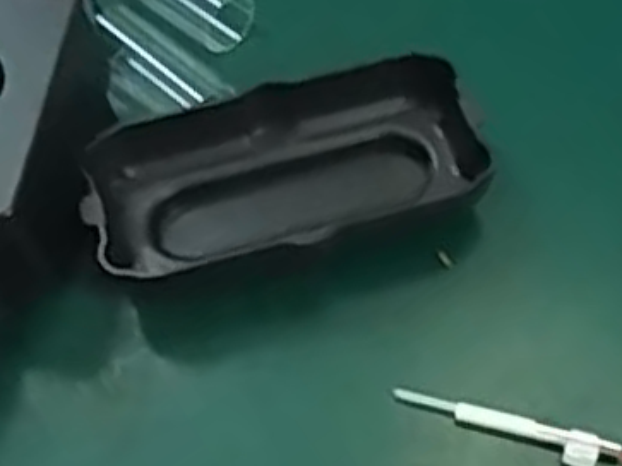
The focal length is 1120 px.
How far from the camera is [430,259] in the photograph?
0.33 metres

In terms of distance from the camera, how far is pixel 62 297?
32.8 centimetres

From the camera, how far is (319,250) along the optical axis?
0.31m

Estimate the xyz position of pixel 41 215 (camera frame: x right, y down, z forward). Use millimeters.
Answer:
(-75, -5, 319)

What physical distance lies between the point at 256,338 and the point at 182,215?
1.84 inches

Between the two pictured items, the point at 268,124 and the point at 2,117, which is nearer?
the point at 2,117

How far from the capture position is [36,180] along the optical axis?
313mm

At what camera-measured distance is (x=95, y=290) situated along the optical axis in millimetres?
329

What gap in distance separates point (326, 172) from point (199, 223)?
0.04m

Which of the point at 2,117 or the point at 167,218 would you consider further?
the point at 167,218

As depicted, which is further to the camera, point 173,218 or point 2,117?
point 173,218

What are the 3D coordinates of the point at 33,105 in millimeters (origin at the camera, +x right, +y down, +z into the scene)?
(-74, -34, 305)

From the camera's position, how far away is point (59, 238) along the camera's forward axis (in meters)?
0.33

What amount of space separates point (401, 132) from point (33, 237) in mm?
112

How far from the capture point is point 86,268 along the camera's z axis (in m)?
0.33

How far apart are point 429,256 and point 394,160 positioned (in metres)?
0.04

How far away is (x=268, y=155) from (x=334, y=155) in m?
0.02

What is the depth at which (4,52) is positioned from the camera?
1.033ft

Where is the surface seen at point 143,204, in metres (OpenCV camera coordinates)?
(-0.050, -0.008, 0.336)

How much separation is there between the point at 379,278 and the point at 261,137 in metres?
0.06

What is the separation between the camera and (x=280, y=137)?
34.1cm
